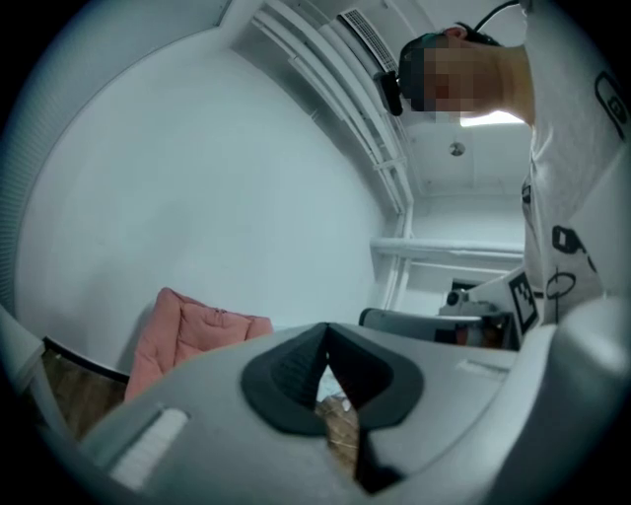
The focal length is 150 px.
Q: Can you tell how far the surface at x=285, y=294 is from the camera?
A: Roughly 1.221 m from the viewpoint.
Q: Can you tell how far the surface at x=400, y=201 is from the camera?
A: Roughly 2.001 m from the viewpoint.
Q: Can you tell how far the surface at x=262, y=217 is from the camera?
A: Roughly 1.044 m from the viewpoint.
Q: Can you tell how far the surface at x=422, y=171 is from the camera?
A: Roughly 1.900 m from the viewpoint.
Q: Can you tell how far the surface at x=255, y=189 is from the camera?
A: Roughly 0.985 m from the viewpoint.
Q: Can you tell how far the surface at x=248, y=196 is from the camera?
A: Roughly 0.957 m from the viewpoint.
